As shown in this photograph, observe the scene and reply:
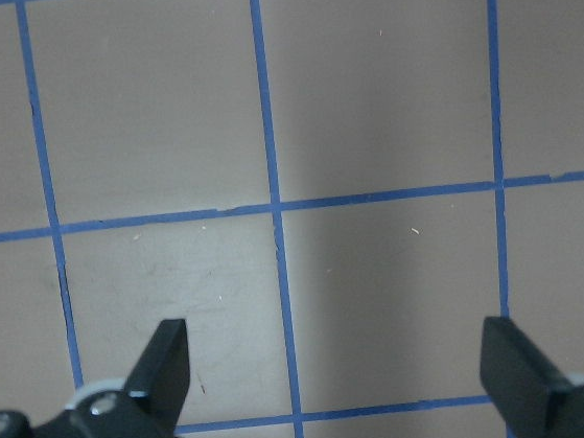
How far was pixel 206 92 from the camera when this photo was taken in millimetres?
508

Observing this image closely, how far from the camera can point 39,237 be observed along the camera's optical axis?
1.743 ft

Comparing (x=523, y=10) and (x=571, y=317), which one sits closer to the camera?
(x=523, y=10)

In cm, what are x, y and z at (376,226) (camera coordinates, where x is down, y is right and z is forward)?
(0.8, 9.1, 52.5)

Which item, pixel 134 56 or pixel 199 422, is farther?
pixel 199 422

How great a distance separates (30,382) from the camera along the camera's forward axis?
554 millimetres

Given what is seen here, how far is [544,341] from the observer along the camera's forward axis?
54.2 cm

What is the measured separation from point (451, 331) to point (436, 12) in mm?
341

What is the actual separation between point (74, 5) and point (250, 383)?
0.441 m

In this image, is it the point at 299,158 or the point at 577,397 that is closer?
the point at 577,397

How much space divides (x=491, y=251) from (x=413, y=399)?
0.188 meters

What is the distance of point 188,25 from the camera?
0.498m

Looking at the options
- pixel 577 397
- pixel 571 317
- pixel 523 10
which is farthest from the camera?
pixel 571 317

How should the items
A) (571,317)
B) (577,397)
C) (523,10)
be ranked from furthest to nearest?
(571,317) > (523,10) > (577,397)

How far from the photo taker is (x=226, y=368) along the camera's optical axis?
21.63 inches

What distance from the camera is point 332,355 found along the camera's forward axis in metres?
0.546

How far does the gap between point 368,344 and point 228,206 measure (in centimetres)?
21.7

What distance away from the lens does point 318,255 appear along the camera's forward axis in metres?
0.531

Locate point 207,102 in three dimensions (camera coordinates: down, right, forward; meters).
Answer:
(-0.121, -0.088, 0.509)

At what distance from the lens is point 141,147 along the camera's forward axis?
517 mm

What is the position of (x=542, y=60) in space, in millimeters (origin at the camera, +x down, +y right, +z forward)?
(-165, 260, 499)

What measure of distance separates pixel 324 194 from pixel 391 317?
15.4 cm

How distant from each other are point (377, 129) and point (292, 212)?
0.415ft
